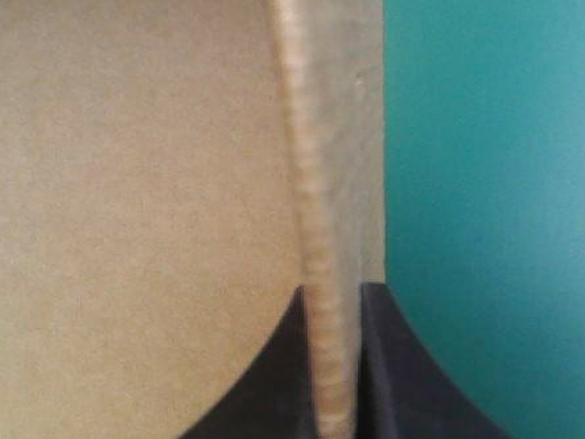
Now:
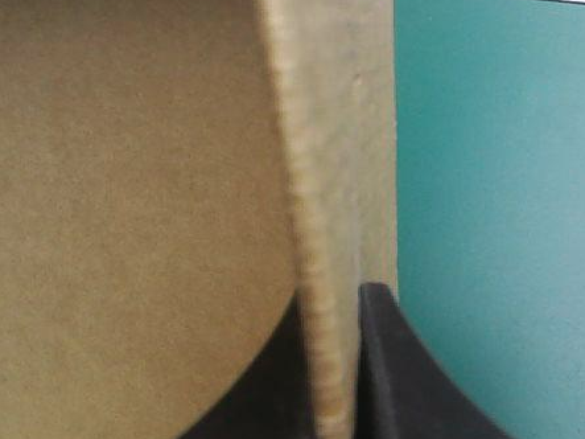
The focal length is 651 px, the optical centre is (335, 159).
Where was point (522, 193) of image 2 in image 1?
[582, 97]
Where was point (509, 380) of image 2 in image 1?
[565, 273]
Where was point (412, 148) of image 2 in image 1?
[473, 61]
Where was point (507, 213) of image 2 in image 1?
[567, 117]
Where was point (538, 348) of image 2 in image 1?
out of view
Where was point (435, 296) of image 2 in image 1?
[494, 200]
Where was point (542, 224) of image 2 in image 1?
out of view
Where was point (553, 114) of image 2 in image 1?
out of view
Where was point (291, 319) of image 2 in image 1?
on the gripper
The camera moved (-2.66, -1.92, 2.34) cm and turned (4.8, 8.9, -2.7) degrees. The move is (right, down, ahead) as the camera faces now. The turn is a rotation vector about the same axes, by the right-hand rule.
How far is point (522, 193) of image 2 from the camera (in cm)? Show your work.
Same point in image 1: (582, 97)
Lens distortion: small
Corrected for the turn = (582, 97) rotated by (-4.8, -8.9, 2.7) degrees = (472, 162)
Disparity in x = 472 - 522 = -50 px
Pixels from centre = 472 - 335 = 137 px
Depth = (focal length · move right - pixels from centre · move ahead) / disparity = (651 · (-2.66) - 137 · 2.34) / (-50) = (-1731.66 - 320.58) / (-50) = -2052.24 / (-50) = 41.0 cm
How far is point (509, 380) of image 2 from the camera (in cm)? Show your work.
Same point in image 1: (565, 273)
Lens distortion: small
Corrected for the turn = (565, 273) rotated by (-4.8, -8.9, 2.7) degrees = (453, 333)
Disparity in x = 453 - 509 = -56 px
Pixels from centre = 453 - 335 = 118 px
Depth = (focal length · move right - pixels from centre · move ahead) / disparity = (651 · (-2.66) - 118 · 2.34) / (-56) = (-1731.66 - 276.12) / (-56) = -2007.78 / (-56) = 35.9 cm
